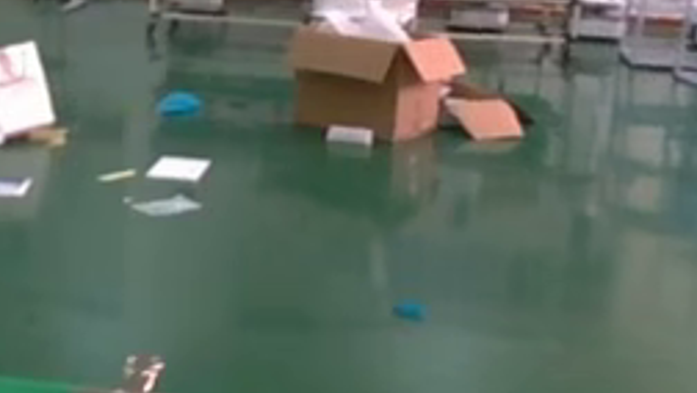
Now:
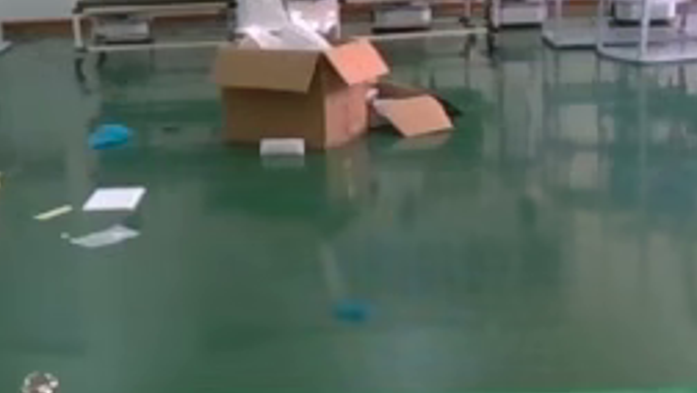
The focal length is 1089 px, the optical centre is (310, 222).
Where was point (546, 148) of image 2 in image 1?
[608, 165]
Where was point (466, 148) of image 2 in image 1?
[532, 157]
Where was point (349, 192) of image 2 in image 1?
[411, 188]
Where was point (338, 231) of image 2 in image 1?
[395, 225]
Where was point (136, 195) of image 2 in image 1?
[201, 167]
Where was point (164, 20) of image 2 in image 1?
out of view
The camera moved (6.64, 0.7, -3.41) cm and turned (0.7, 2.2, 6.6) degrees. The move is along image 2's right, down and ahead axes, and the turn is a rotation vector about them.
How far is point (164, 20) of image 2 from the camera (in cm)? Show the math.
Match in image 1: out of view, so can't triangulate
Depth: about 709.4 cm
